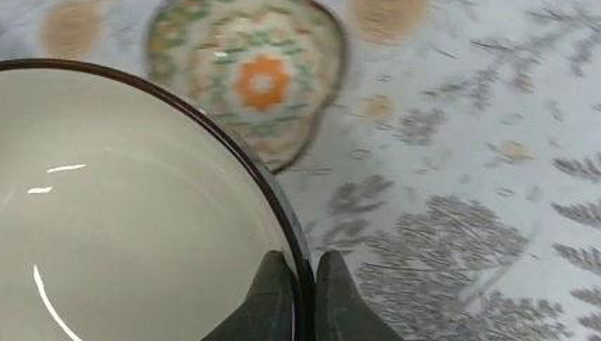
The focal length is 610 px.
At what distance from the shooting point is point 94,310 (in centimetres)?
15.7

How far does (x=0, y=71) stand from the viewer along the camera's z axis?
0.432 feet

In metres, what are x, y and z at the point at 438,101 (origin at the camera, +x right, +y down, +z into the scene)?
(0.065, -0.032, 0.284)

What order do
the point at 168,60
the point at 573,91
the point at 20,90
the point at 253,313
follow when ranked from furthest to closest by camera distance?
the point at 168,60
the point at 573,91
the point at 20,90
the point at 253,313

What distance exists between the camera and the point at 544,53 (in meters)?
0.272

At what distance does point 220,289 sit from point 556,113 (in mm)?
187

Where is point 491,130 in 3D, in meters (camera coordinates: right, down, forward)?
(0.087, -0.018, 0.276)

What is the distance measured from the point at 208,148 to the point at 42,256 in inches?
2.23

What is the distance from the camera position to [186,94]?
0.980 feet

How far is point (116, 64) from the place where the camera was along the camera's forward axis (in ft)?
1.110

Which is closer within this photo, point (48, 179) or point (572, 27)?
point (48, 179)

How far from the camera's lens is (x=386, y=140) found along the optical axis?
28.9 cm

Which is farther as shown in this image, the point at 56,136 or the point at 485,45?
the point at 485,45

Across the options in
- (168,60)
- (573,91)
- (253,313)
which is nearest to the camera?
(253,313)

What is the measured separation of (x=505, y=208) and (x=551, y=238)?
0.076 ft

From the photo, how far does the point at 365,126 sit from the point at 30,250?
175mm

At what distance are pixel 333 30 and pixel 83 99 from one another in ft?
0.478

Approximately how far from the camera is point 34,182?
6.03 inches

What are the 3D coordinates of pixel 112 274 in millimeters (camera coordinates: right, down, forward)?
(-48, 27, 155)

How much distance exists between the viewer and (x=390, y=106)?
291 mm

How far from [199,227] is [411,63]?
0.174 metres

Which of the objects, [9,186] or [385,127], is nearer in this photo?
[9,186]

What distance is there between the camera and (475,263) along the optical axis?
271 mm
